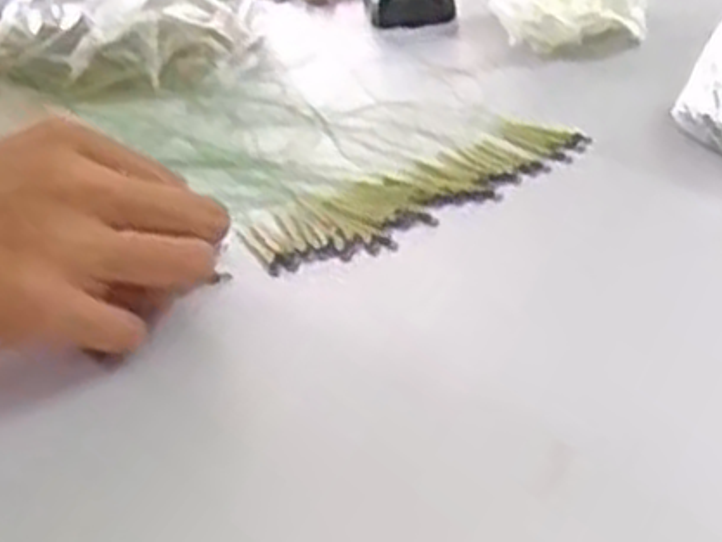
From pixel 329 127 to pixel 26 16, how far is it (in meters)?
0.257

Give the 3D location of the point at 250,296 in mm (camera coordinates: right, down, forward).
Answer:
(-43, 10, 545)

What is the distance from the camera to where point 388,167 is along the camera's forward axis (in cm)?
64.0

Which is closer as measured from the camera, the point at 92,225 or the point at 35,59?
the point at 92,225

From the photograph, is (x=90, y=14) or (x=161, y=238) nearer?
(x=161, y=238)

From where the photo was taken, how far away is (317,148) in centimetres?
67.0

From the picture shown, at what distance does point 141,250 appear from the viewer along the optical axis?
0.498 meters

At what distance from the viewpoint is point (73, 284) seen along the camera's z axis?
47.6 cm

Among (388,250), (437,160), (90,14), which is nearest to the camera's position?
(388,250)

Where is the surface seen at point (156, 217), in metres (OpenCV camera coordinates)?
(-0.073, -0.019, 0.497)

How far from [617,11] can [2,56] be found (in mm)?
363

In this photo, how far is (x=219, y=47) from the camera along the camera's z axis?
0.766 metres

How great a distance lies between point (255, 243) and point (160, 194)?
9.0 centimetres

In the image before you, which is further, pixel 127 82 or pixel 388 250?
pixel 127 82

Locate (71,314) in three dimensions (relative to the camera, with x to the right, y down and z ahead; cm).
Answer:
(-9.8, 1.5, 47.9)

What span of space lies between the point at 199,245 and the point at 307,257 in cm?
6.3

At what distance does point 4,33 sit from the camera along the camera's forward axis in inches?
32.52

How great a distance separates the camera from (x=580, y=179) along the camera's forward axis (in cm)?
61.1

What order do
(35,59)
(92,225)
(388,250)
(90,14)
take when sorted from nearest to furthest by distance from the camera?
1. (92,225)
2. (388,250)
3. (90,14)
4. (35,59)

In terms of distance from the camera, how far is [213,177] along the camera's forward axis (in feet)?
2.083

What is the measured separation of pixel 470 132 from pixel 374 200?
7.6 cm

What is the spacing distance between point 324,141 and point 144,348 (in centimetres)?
19.6

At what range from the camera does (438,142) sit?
25.56 inches
